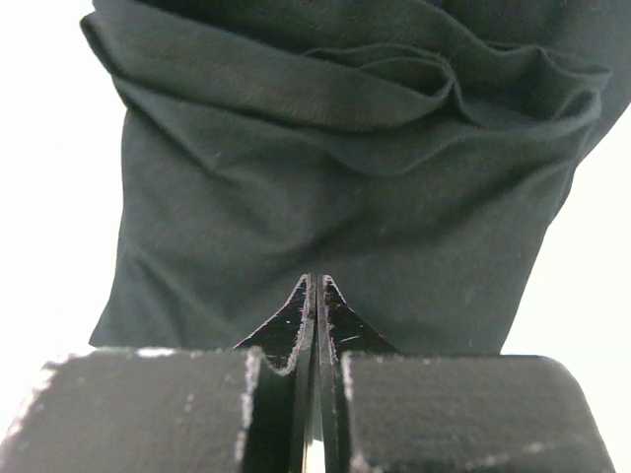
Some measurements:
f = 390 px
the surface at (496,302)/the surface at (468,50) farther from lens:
the surface at (496,302)
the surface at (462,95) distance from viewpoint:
15.3 cm
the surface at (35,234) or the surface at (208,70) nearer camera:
the surface at (208,70)
